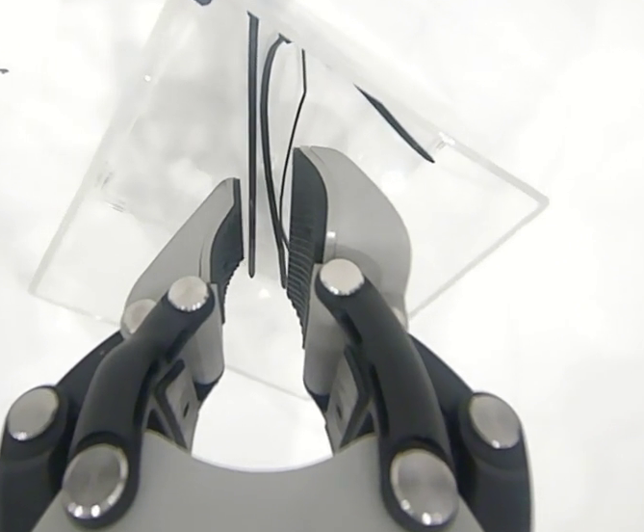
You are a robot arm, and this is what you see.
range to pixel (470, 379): 0.23 m
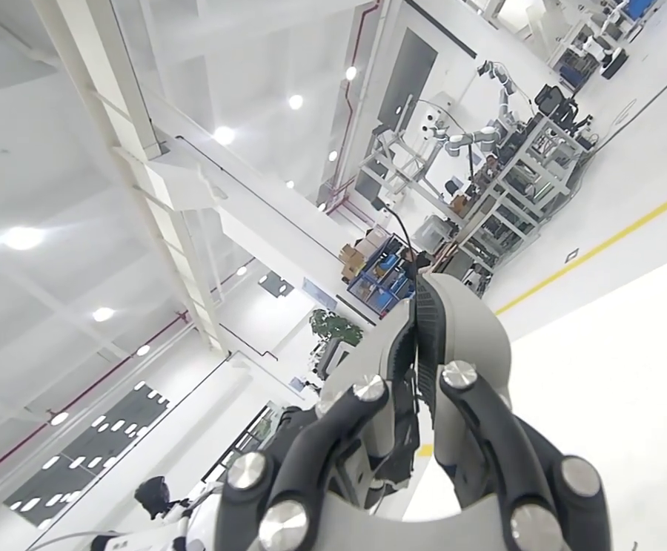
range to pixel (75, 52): 3.40 m
